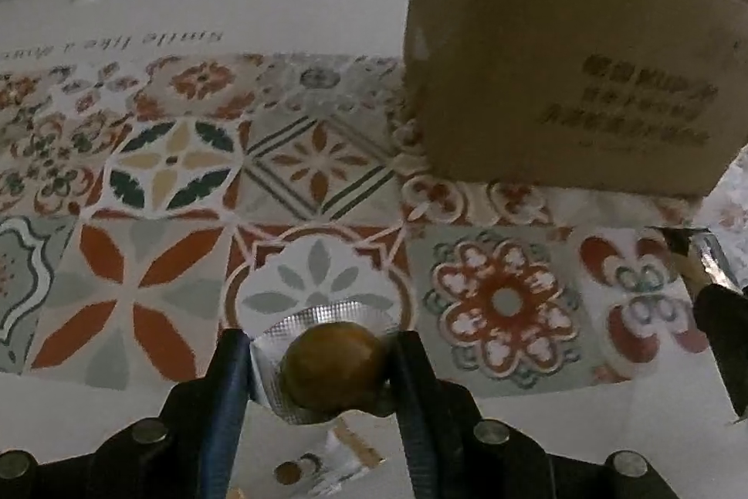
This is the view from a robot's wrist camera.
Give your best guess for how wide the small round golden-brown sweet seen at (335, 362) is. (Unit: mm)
24 mm.
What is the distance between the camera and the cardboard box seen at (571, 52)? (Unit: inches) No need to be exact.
8 in.
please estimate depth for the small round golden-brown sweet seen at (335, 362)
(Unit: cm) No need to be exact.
11 cm.
